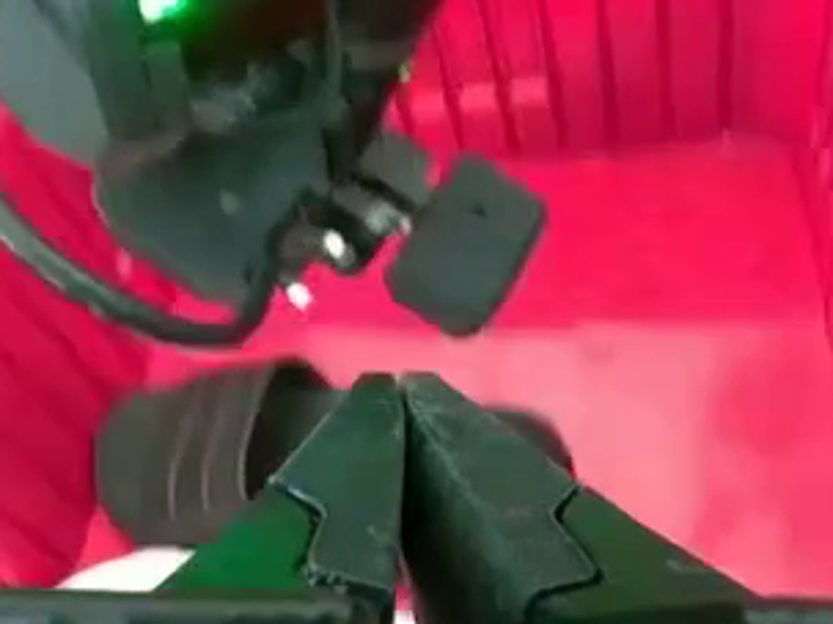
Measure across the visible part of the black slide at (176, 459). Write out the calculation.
True size ≈ 12.2 cm
Endpoints: (117, 523), (268, 363)
Size in pixels = √((268 − 117)² + (523 − 363)²) = 220 px
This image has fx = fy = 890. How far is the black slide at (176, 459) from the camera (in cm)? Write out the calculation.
Distance from the camera = focal length × true size ÷ size in pixels = 890 × 12.2 ÷ 220 = 49.4 cm
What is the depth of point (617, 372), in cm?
47.4
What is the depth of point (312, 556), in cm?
6.2
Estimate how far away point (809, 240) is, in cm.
48.5
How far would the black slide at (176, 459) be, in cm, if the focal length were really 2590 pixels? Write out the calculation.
Distance from the camera = focal length × true size ÷ size in pixels = 2590 × 12.2 ÷ 220 = 143.6 cm
